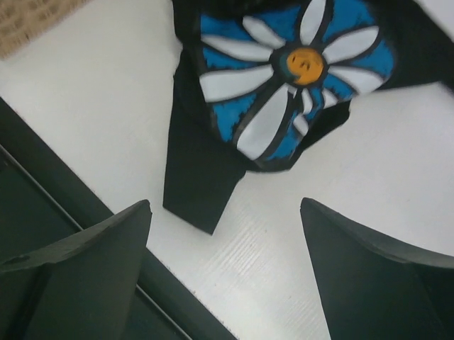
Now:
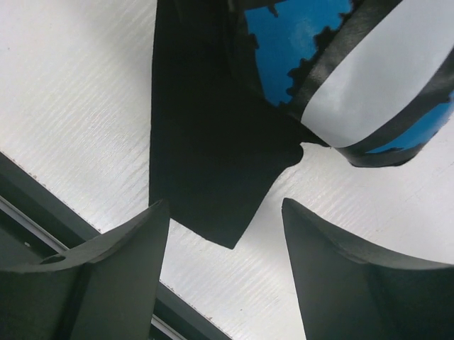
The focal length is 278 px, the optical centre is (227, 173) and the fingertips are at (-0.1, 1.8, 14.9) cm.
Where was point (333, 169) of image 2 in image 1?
[264, 186]
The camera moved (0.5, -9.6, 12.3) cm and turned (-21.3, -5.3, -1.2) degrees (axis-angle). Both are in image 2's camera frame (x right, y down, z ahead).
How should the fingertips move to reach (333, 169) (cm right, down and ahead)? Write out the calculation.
Same point in image 1: (264, 186)
Lens distortion: small
With the camera's turn undone = (264, 186) rotated by (21.3, 5.3, 1.2) degrees = (294, 80)
Shift in y = 80 - 169 = -89 px
Pixels from centre = 80 - 173 = -93 px
Depth = (focal length * move down - pixels from centre * move ahead) / shift = (278 * (-9.6) - (-93) * 12.3) / (-89) = (-2668.8 - (-1143.9)) / (-89) = -1524.9 / (-89) = 17.1 cm
Right of the camera = (x - centre x) * depth / focal length = (333 - 227) * 17.1 / 278 = 6.5 cm
Down from the camera = (y - centre y) * depth / focal length = (169 - 173) * 17.1 / 278 = -0.2 cm
From the fingertips = (right, down, depth) - fingertips = (6.5, -0.2, 17.1) - (-0.1, 1.8, 14.9) = (6.6, -2.0, 2.2) cm
Between the fingers? no
